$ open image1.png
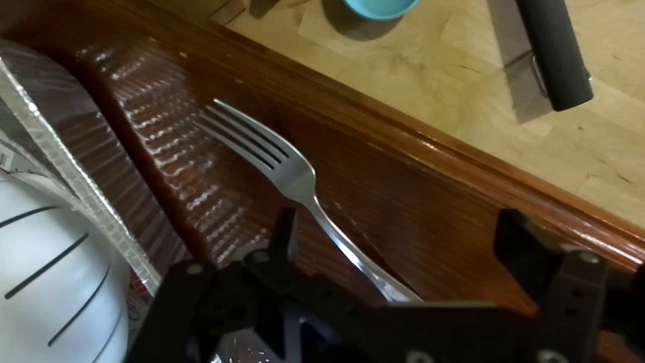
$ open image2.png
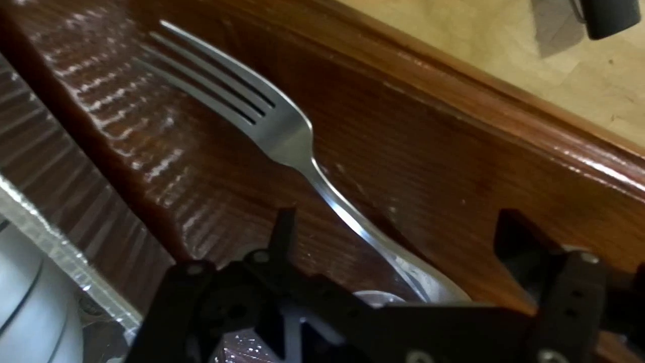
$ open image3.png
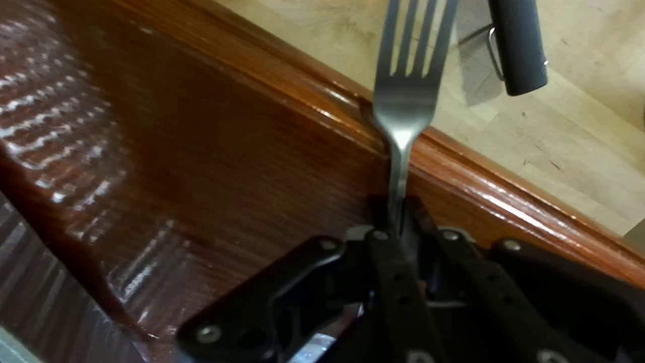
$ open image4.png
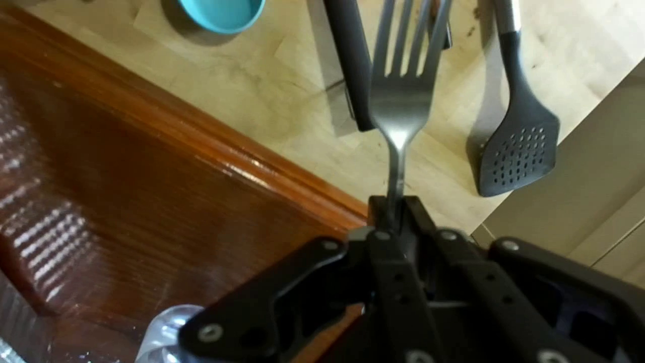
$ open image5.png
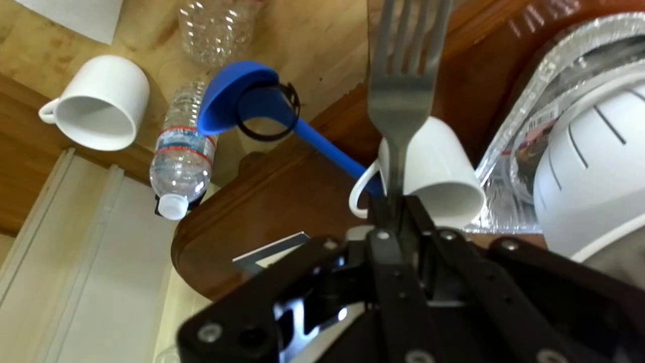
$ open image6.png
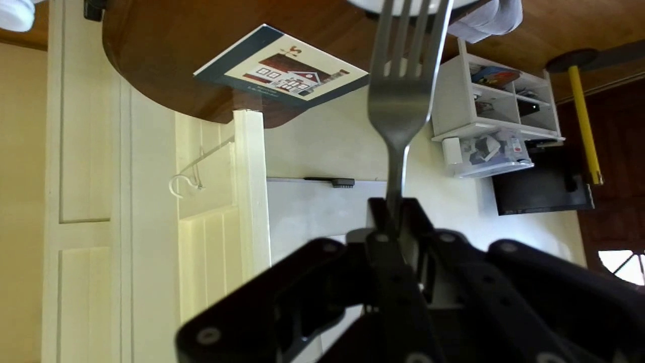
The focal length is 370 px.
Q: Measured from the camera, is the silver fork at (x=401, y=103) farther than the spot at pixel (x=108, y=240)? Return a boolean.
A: false
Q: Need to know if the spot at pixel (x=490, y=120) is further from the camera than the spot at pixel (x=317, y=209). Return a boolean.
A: true
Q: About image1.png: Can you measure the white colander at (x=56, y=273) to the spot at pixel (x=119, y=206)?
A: I'd say 43 millimeters.
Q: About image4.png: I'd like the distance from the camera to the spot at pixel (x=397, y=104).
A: Roughly 156 millimeters from the viewpoint.
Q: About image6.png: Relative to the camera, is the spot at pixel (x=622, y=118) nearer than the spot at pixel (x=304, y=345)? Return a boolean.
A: false
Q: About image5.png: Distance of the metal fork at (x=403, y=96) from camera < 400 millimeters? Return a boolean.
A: true
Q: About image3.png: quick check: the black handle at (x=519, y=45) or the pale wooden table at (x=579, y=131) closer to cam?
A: The black handle is nearer.
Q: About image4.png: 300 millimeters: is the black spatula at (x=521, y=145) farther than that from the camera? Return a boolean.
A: true
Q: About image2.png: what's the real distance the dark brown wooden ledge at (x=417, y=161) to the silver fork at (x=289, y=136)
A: That's roughly 59 millimeters.
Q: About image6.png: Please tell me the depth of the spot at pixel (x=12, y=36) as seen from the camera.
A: 1926 millimeters, roughly.
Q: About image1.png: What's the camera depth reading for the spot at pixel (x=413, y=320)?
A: About 90 millimeters.
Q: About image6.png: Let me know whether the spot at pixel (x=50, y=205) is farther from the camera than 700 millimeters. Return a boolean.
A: true
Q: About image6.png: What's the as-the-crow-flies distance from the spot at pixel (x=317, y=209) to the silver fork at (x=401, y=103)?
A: They're about 1923 millimeters apart.
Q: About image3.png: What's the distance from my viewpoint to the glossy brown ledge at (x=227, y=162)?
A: 160 millimeters, roughly.
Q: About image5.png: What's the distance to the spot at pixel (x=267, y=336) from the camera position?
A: The camera is 86 millimeters from the spot at pixel (x=267, y=336).
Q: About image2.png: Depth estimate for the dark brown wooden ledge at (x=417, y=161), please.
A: Its depth is about 167 millimeters.
